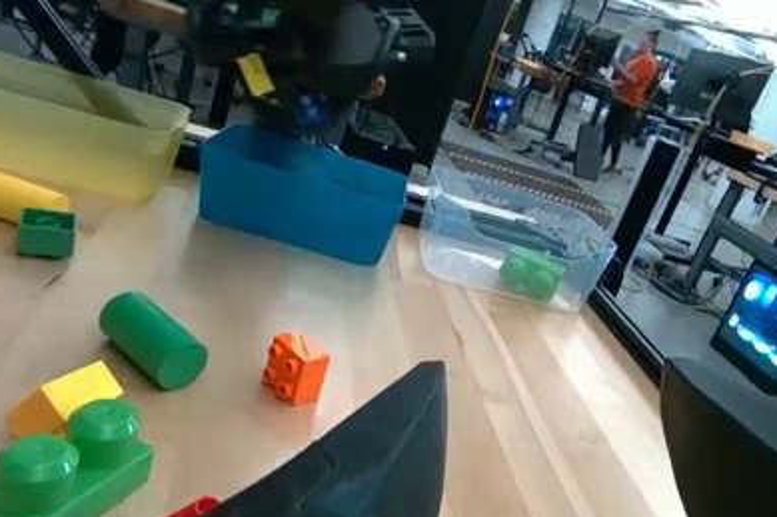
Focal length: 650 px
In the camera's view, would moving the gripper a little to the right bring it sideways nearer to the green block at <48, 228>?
no
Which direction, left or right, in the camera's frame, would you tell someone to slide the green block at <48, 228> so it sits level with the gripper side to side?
right
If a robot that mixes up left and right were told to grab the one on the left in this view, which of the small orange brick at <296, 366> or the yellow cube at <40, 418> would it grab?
the small orange brick
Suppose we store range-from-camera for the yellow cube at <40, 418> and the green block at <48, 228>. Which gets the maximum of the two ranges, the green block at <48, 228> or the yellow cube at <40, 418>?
the green block
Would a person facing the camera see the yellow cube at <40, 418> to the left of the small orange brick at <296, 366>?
no
